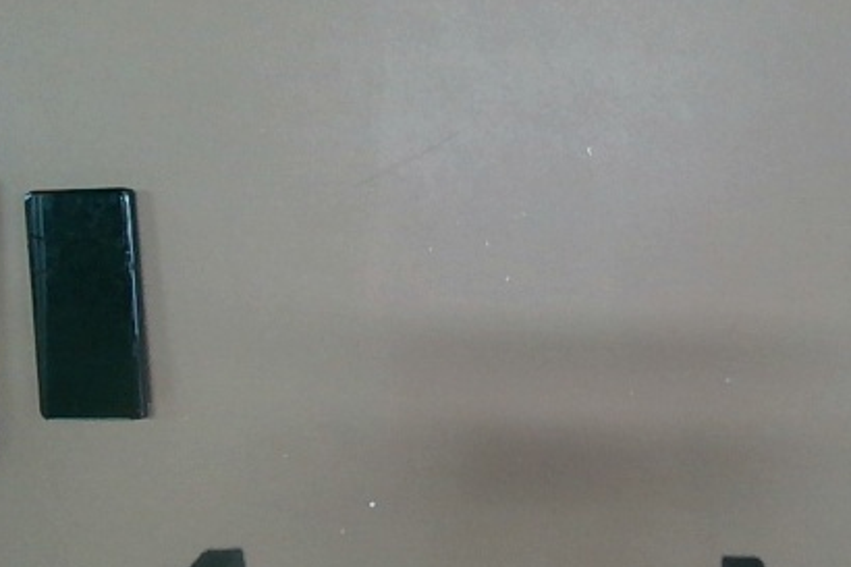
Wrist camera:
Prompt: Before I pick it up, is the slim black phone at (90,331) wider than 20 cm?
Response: no

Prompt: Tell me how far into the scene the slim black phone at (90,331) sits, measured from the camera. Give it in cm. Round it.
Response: 55 cm or so.

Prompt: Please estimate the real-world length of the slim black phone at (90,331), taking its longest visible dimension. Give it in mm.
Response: close to 155 mm

